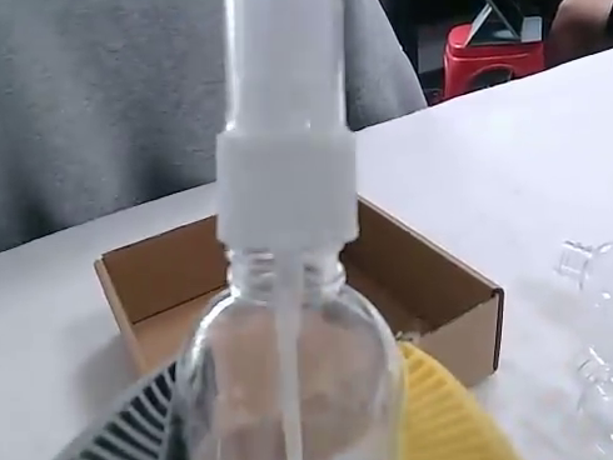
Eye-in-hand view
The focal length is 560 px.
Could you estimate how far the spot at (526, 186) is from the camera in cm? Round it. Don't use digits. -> Forty-two centimetres.
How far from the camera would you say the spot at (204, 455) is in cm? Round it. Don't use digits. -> Ten centimetres.
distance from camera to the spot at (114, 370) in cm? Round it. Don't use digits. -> Thirty-one centimetres.
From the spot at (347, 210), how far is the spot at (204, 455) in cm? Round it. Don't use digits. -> Five centimetres.
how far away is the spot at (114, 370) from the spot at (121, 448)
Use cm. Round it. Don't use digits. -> Twenty-four centimetres.
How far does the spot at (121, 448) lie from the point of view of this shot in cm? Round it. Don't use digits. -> Nine centimetres.
